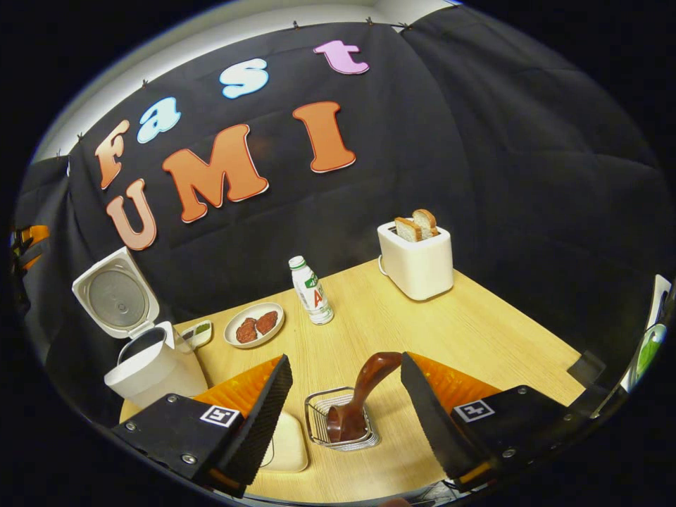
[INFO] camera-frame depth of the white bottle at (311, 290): 50 centimetres.
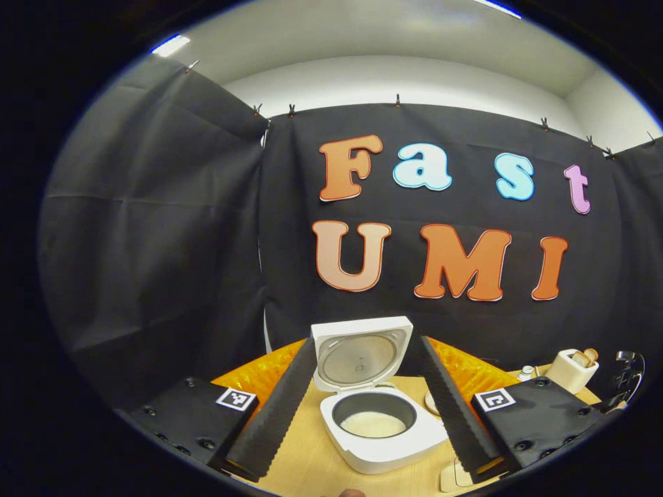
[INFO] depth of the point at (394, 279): 82 centimetres.
